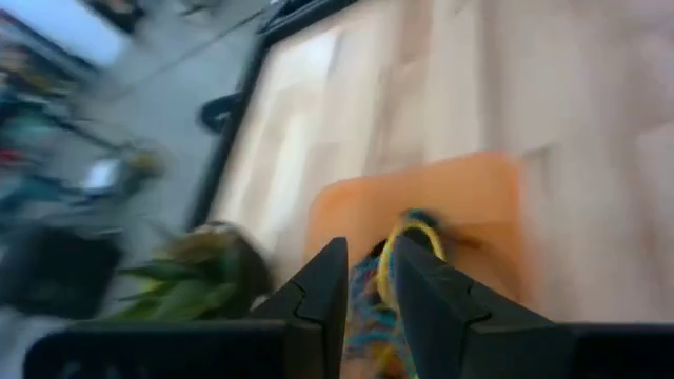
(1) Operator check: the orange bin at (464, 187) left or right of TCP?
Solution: Right.
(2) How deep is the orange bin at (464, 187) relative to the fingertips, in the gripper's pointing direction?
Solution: Roughly 89 mm.
